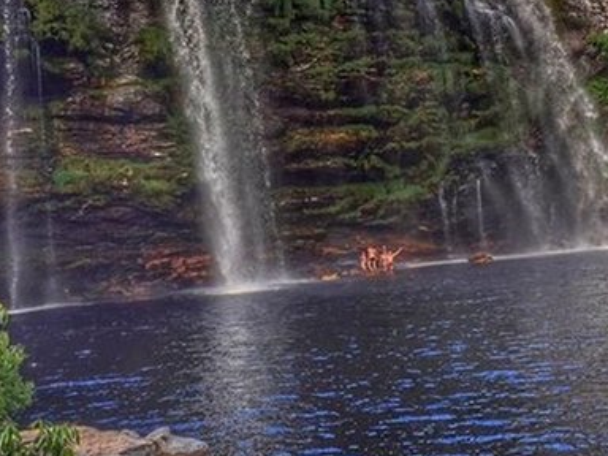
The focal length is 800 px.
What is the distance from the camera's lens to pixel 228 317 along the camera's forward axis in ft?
104

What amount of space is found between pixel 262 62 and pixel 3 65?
1506 centimetres

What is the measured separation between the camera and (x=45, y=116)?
43193 millimetres

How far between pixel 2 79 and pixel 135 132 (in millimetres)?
7702

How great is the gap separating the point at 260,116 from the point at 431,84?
11.7 metres

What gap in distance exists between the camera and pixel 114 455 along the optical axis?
15412 mm

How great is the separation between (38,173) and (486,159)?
2712 cm

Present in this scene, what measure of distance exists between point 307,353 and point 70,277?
22.9 metres

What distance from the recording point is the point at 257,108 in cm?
4775

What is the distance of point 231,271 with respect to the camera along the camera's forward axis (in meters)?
45.4

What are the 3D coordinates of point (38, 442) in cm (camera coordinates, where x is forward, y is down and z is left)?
(763, 197, 247)

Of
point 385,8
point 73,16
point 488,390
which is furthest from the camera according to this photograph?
point 385,8

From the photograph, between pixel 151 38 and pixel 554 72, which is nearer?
pixel 151 38

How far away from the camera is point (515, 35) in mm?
55476

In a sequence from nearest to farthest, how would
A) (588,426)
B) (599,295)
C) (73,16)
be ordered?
1. (588,426)
2. (599,295)
3. (73,16)

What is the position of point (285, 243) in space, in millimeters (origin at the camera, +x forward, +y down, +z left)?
(47246, 804, 1095)

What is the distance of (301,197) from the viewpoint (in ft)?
156

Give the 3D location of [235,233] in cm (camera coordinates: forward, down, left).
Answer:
(4569, 24, 395)

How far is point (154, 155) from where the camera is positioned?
4426cm

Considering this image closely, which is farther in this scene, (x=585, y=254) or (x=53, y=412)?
(x=585, y=254)

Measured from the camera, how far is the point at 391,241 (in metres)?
48.7

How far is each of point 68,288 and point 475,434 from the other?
1240 inches

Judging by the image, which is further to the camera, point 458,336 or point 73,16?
point 73,16
